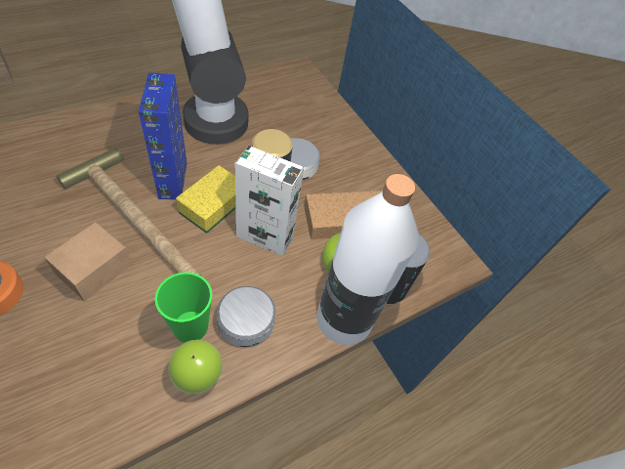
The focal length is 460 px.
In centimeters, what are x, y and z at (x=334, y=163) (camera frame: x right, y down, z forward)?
(4.3, -13.9, 90.6)

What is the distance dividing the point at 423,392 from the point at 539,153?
3.372 ft

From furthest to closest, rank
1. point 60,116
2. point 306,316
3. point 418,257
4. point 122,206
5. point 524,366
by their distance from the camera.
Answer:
1. point 524,366
2. point 60,116
3. point 122,206
4. point 306,316
5. point 418,257

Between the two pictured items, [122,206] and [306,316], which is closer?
[306,316]

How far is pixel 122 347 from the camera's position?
0.645 metres

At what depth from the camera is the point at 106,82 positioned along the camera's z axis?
2261mm

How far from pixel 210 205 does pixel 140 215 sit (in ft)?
0.373

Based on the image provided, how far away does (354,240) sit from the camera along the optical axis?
50.6 centimetres

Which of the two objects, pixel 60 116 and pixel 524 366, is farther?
pixel 524 366

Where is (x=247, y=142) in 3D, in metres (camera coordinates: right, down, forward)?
(-0.129, -0.183, 0.910)

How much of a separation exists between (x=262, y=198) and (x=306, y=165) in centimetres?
20.0

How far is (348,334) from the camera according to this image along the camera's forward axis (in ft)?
2.160

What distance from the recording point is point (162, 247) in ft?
2.359

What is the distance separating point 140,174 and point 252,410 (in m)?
0.922

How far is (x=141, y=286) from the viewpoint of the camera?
2.304ft

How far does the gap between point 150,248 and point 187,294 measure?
13.9cm

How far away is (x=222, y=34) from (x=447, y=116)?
18.54 inches

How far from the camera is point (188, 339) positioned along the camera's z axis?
646mm

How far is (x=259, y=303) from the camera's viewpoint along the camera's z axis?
26.46 inches

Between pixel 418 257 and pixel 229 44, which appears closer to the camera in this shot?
pixel 418 257

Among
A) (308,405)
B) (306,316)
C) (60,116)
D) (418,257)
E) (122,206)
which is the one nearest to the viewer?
(418,257)

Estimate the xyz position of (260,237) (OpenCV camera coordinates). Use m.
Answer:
(-0.085, 0.006, 0.750)

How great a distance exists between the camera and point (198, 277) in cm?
61.8
